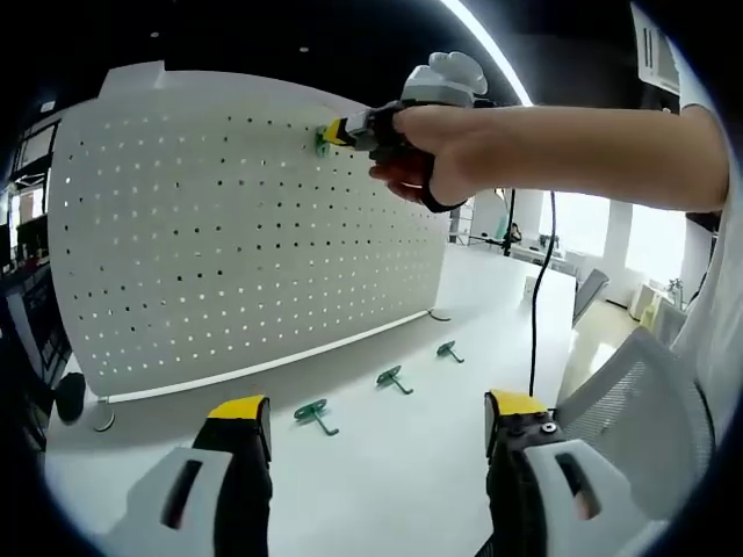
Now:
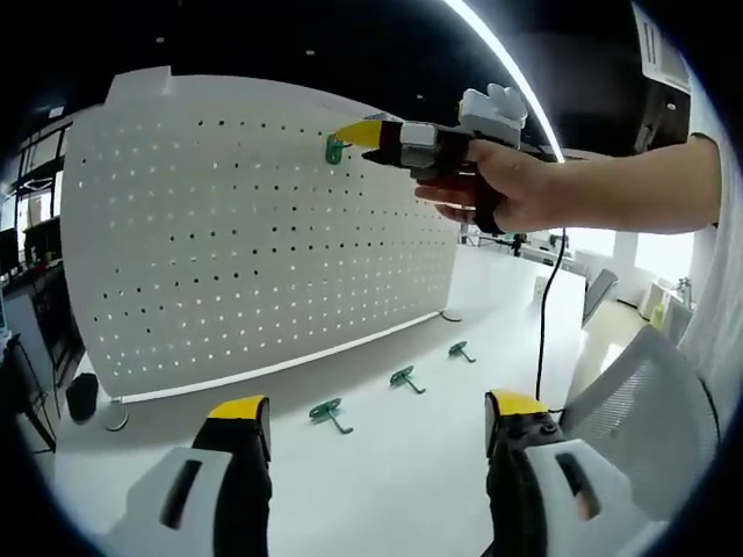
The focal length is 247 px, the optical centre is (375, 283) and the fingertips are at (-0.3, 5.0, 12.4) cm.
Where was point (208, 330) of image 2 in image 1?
[192, 328]
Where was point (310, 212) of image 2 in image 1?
[296, 209]
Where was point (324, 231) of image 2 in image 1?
[310, 228]
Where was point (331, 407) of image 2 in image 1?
[316, 408]
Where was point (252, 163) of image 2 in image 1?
[238, 158]
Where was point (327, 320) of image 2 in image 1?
[313, 319]
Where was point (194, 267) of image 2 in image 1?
[178, 264]
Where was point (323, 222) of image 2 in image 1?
[309, 218]
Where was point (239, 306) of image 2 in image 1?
[223, 305]
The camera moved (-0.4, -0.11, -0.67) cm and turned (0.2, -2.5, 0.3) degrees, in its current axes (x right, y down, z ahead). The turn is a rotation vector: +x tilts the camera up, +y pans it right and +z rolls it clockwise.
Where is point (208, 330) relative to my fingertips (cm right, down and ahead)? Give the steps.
Same point in image 1: (192, 328)
Lens distortion: too large to triangulate
Depth ≈ 25.1 cm
Right of the camera ≈ -20.8 cm
Down from the camera ≈ 5.8 cm
Offset = (right, down, depth) − fingertips = (-20.8, 5.8, 25.1) − (-0.3, 5.0, 12.4) = (-20.5, 0.8, 12.7) cm
Between the fingers? no
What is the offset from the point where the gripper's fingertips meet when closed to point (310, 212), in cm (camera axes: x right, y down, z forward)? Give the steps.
Same point in image 1: (296, 209)
Lens distortion: small
Corrected for the turn = (296, 209) rotated by (-0.2, 2.5, -0.3) degrees = (307, 211)
Disparity in x = 307 − 310 = -3 px, too small to triangulate
Depth ≈ 30.4 cm
Right of the camera ≈ -8.4 cm
Down from the camera ≈ -9.2 cm
Offset = (right, down, depth) − fingertips = (-8.4, -9.2, 30.4) − (-0.3, 5.0, 12.4) = (-8.1, -14.2, 18.0) cm
Between the fingers? no
